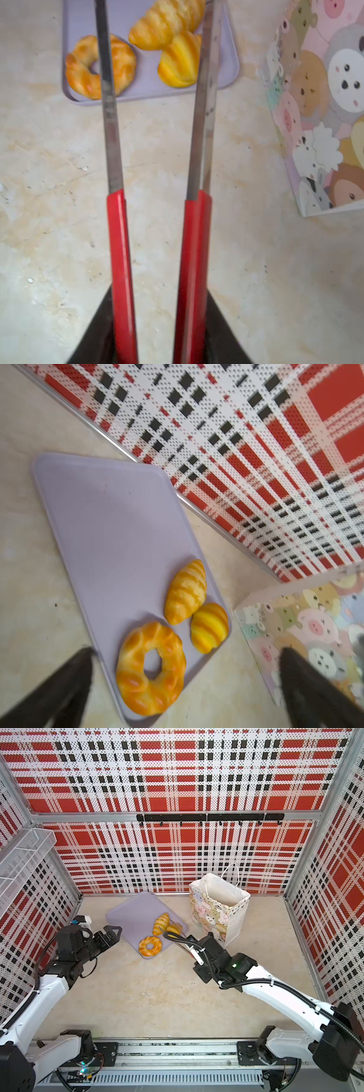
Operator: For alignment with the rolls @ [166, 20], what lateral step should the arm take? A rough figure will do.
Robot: Approximately 2 centimetres to the right.
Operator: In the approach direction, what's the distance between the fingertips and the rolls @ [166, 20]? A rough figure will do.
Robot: About 33 centimetres along the axis.
